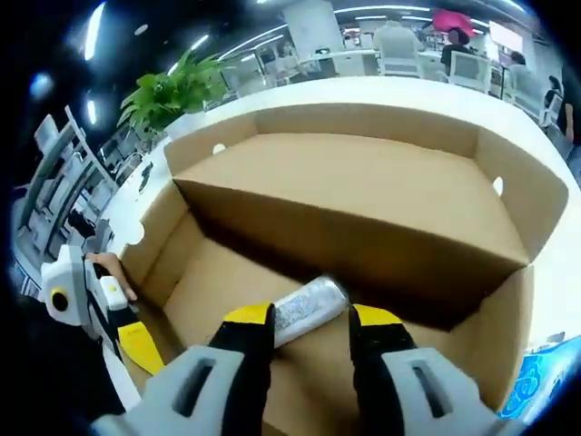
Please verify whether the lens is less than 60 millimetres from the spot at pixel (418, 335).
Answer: No.
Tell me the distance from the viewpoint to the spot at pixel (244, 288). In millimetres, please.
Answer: Somewhere near 167 millimetres.
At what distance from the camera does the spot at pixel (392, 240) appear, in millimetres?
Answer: Somewhere near 76 millimetres.
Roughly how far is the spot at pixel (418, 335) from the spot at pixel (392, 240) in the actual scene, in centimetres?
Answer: Close to 9.1 centimetres.
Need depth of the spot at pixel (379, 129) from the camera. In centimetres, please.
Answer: Its depth is about 17.1 centimetres.
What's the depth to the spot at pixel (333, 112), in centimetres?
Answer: Estimated at 18.7 centimetres.
